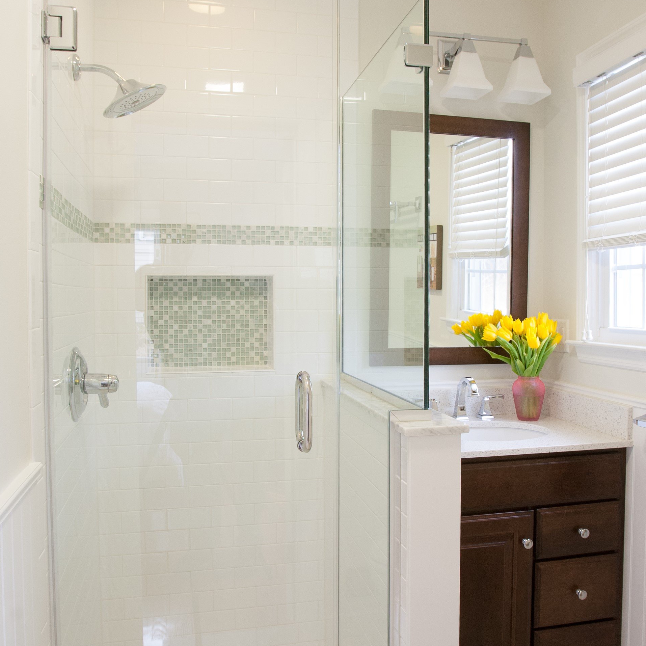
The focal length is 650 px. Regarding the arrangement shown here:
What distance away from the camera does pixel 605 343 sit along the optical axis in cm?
232

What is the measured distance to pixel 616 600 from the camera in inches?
83.5

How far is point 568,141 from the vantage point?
2.57 metres

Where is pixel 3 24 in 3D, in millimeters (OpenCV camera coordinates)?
(-572, -533, 1199)

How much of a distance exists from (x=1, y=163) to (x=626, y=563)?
2.13 meters

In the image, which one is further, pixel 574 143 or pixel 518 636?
pixel 574 143

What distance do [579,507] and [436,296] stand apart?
952 millimetres

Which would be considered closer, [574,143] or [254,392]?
[254,392]

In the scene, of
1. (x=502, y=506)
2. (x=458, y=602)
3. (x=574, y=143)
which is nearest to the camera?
(x=458, y=602)

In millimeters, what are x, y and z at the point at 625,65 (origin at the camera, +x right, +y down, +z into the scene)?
(1034, -877, 2244)

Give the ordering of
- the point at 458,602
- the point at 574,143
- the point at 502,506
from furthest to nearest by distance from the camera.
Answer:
the point at 574,143 > the point at 502,506 > the point at 458,602

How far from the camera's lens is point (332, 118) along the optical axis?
1864 mm

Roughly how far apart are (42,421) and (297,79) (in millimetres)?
1113

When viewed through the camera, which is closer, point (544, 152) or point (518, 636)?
point (518, 636)

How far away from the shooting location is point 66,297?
63.2 inches

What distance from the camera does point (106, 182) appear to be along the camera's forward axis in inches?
67.3

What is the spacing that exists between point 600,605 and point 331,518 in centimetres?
101

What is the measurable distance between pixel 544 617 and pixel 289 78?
183 cm

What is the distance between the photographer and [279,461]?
184cm

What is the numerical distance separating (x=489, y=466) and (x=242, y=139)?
1216 mm

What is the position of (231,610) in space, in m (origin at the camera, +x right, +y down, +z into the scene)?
(-0.25, 0.79, 1.78)

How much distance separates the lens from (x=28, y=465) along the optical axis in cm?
137

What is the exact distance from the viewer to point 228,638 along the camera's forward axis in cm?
177
